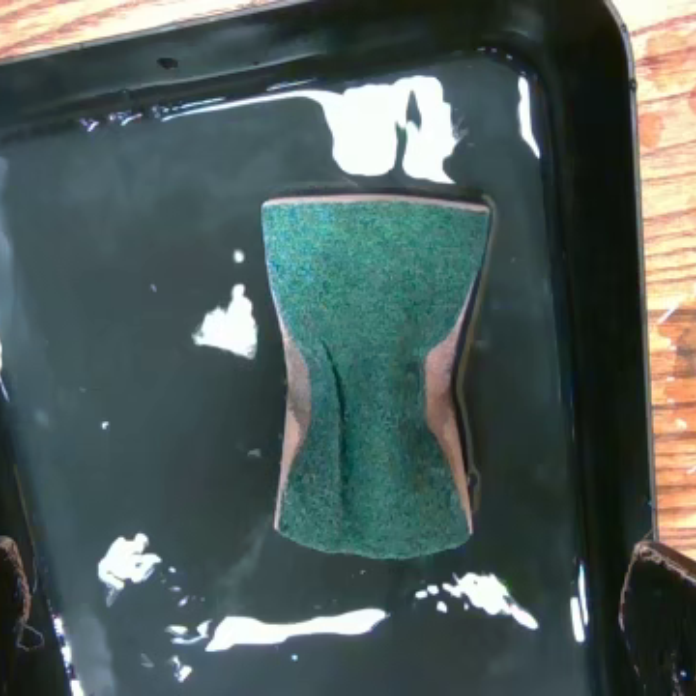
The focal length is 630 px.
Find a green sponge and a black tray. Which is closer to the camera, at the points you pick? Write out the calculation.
Green sponge: pixel (376, 258), depth ≈ 15.3 cm
Black tray: pixel (76, 447), depth ≈ 19.9 cm
Depths: 15.3 < 19.9
Answer: green sponge
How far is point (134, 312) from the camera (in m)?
0.19
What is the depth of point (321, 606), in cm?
20.2
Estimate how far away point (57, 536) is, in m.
0.21
